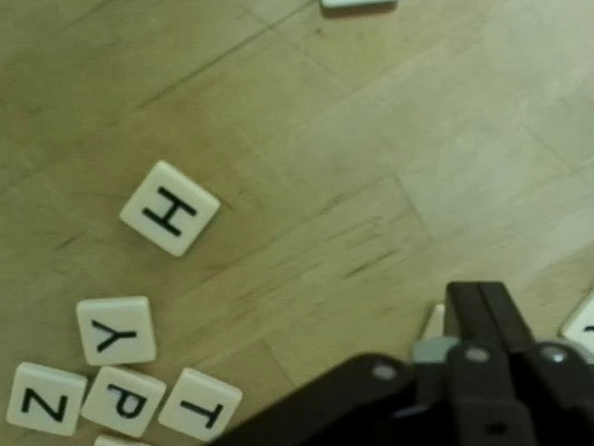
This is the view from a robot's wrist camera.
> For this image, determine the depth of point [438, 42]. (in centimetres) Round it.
Around 16cm.
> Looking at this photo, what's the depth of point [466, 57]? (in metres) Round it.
I'd say 0.17m.
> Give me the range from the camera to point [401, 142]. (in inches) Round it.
I'd say 7in.
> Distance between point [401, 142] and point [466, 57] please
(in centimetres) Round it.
Somewhere around 3cm.
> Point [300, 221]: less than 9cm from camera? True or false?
false
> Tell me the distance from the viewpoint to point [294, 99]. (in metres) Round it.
Roughly 0.17m from the viewpoint.
